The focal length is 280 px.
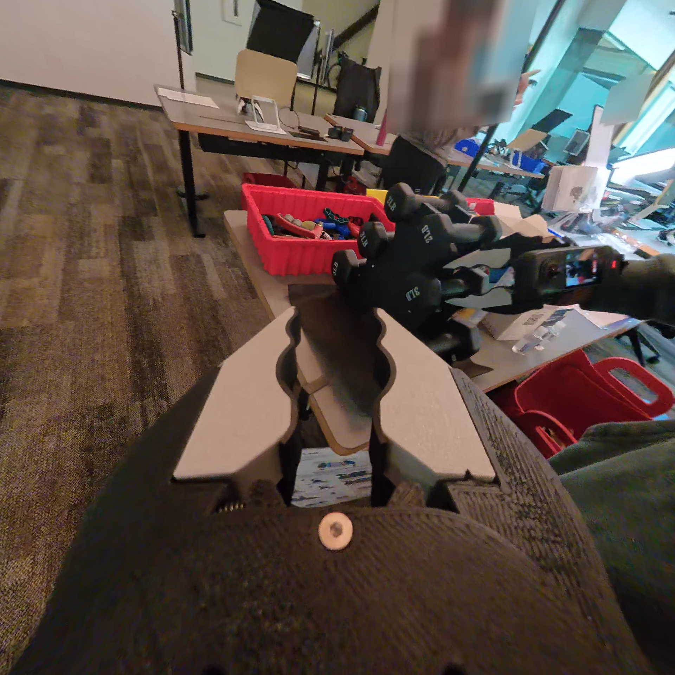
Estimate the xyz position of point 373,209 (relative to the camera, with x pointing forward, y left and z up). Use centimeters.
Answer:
(91.2, -11.6, 41.2)

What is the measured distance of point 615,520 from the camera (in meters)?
0.230

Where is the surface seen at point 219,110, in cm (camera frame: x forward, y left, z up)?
(178.4, 74.1, 143.2)

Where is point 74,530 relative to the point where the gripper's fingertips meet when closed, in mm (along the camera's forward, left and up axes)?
(696, 789, -594)

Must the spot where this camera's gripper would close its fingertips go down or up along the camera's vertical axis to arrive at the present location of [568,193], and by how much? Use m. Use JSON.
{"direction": "up", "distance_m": 0.702}

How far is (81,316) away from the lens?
4.430 feet

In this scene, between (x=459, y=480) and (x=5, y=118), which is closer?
(x=459, y=480)

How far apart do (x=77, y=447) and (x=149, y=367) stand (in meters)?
0.373

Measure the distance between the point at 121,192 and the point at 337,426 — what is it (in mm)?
2696

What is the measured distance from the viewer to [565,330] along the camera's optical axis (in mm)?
844

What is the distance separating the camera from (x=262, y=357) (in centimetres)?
9.8

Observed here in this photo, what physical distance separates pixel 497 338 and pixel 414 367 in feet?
2.399

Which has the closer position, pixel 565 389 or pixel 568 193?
pixel 565 389

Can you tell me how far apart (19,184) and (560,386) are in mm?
3271

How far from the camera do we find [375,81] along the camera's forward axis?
2.731 m

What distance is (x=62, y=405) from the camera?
107.0 centimetres

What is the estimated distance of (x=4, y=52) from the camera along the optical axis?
280.3cm

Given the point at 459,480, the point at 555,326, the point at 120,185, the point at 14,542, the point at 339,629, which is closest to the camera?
the point at 339,629

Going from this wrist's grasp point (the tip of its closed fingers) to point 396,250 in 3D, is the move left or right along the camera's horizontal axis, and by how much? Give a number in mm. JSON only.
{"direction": "right", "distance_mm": 102}

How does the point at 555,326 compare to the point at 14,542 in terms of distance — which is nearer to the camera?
the point at 555,326

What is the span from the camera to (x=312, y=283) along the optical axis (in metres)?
0.691

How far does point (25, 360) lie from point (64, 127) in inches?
113.43

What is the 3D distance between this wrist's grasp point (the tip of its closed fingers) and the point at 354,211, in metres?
0.850

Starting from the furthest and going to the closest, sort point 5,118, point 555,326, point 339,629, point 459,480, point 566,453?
point 5,118
point 555,326
point 566,453
point 459,480
point 339,629

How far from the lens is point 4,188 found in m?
1.854

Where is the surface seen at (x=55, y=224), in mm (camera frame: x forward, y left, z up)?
(1746, 1740, 699)

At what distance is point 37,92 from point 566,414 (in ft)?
17.618
